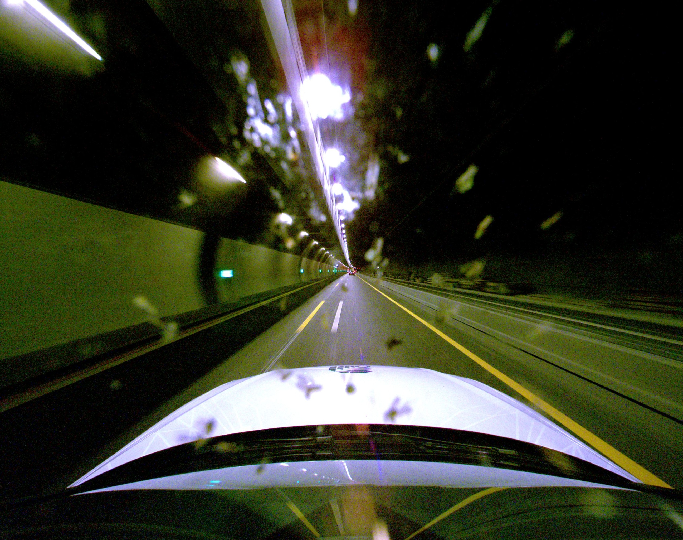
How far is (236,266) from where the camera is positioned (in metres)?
13.8

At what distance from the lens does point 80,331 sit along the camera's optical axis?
5560 mm

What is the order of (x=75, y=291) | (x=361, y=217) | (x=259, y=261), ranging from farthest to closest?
(x=361, y=217), (x=259, y=261), (x=75, y=291)

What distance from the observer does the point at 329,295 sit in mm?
15503

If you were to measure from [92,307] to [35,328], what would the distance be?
1155 millimetres

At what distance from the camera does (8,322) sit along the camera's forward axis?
446 cm

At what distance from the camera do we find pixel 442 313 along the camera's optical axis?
899 centimetres

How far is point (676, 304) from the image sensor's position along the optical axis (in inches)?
301

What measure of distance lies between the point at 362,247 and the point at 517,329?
6989 cm

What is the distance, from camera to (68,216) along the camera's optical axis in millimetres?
5425

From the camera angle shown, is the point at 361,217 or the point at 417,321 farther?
the point at 361,217

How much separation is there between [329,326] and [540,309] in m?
8.42

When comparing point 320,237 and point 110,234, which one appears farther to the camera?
point 320,237

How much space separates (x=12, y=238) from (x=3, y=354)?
1.99 m

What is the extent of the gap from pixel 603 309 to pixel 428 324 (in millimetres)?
7375

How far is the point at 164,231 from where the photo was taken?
820 cm

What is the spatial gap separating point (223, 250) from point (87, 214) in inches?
250

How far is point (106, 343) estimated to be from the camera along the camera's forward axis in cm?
519

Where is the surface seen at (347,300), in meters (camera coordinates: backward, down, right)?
(-12.94, 1.58, 0.07)

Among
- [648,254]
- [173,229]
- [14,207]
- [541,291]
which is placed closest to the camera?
[14,207]

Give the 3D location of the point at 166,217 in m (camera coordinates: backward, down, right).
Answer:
(-8.10, -1.58, -5.69)

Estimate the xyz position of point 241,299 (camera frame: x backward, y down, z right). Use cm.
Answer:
(-1289, 154, -527)
